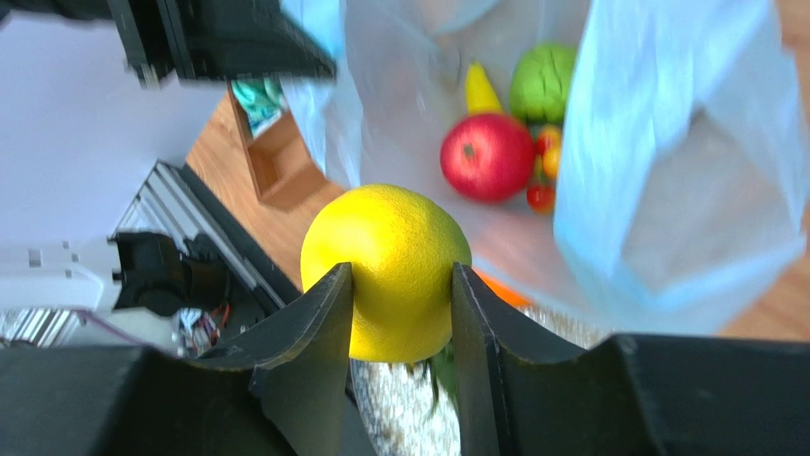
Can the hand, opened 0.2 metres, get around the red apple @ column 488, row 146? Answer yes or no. yes
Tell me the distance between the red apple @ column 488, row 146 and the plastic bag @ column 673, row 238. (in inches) About 6.0 inches.
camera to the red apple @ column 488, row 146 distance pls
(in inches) Estimated at 12.3 inches.
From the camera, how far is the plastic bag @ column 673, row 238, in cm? Looks like 29.7 centimetres.
